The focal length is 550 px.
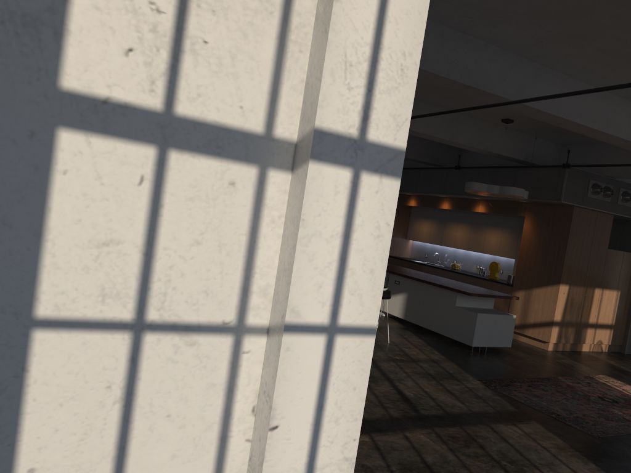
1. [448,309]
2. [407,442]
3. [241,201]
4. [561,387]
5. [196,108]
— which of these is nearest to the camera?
[196,108]

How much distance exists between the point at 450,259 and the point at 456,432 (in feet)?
29.2

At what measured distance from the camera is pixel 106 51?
5.54 ft

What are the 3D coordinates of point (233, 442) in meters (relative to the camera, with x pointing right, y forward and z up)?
(-0.40, 2.07, -0.74)

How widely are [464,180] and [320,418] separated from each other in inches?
405

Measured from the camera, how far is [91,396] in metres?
1.79

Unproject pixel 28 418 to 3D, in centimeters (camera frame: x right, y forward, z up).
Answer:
(-97, 171, -53)

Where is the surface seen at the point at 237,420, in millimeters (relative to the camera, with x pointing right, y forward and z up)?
(-382, 2061, -652)

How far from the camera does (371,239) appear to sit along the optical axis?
210cm

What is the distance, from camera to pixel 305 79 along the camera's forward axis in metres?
2.02

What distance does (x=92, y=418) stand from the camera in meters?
1.81

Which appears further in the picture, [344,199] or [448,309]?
[448,309]

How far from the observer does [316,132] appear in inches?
75.8

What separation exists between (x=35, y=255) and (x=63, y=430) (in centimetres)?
58

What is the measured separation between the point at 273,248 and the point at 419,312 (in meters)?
8.28

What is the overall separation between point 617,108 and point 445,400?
176 inches

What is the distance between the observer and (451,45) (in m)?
5.74

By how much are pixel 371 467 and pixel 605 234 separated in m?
8.19

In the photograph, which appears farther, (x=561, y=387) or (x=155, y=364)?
(x=561, y=387)

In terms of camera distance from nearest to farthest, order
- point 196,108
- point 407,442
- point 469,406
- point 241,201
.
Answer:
point 196,108
point 241,201
point 407,442
point 469,406

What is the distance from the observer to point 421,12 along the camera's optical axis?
6.81ft

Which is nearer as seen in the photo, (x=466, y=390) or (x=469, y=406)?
(x=469, y=406)

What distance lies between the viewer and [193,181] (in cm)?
187
